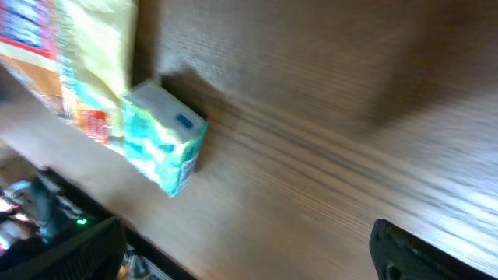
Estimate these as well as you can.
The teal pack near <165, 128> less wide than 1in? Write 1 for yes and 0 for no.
0
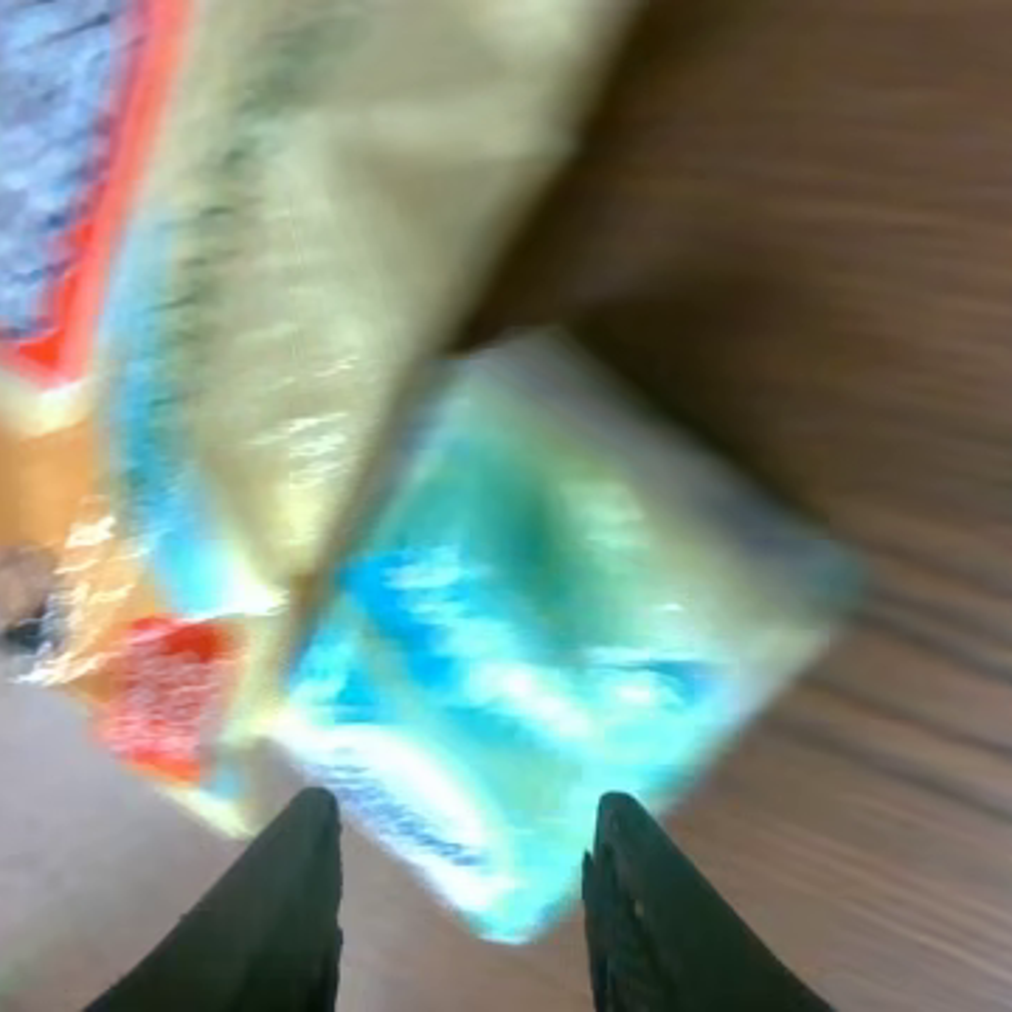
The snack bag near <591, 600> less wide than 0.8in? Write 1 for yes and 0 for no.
0
